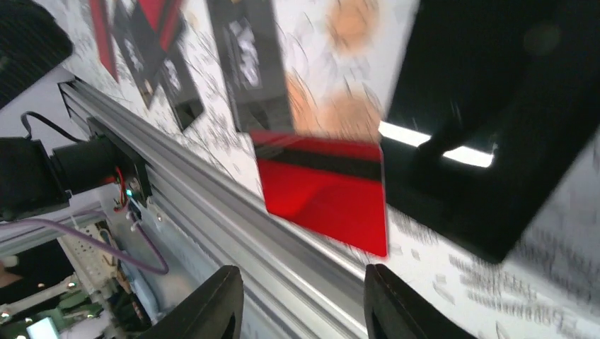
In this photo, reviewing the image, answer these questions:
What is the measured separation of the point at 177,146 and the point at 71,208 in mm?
569

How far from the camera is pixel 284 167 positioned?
6.47 inches

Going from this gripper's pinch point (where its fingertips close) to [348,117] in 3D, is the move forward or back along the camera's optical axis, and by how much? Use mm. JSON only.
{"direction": "forward", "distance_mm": 28}

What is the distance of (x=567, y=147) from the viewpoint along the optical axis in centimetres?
7.7

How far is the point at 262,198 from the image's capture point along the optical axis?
19.2 cm

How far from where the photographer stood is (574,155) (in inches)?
3.00

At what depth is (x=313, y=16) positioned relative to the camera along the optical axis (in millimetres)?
118

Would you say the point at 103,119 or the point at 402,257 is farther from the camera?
the point at 103,119

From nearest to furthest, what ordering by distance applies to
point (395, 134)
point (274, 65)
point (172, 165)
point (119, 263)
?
point (395, 134)
point (274, 65)
point (172, 165)
point (119, 263)

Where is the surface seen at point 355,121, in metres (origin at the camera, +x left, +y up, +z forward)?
(-0.022, 0.020, 0.121)

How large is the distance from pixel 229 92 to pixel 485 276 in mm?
153

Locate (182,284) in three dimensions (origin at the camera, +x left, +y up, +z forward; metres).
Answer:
(0.157, -0.149, 0.400)

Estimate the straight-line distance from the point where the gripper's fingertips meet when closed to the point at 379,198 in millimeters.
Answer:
48

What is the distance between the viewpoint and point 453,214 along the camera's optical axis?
10.5 cm

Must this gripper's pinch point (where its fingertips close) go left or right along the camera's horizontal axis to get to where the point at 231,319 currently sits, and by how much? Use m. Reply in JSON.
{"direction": "left", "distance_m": 0.021}

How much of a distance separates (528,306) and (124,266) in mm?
734

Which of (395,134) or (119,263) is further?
(119,263)

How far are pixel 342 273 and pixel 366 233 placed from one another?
3.5 centimetres

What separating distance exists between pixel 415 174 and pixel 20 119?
0.733 metres

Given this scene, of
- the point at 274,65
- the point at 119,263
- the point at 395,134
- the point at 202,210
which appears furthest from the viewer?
the point at 119,263

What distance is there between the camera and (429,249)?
0.117 m

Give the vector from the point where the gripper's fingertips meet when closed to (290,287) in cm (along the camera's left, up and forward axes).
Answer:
(0.9, -4.2, 10.4)

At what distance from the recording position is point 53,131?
597 mm

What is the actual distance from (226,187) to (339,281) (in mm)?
110

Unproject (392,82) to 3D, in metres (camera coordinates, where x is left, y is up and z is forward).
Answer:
(-0.031, 0.031, 0.104)

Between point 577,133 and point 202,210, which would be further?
point 202,210

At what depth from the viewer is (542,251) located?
0.291 ft
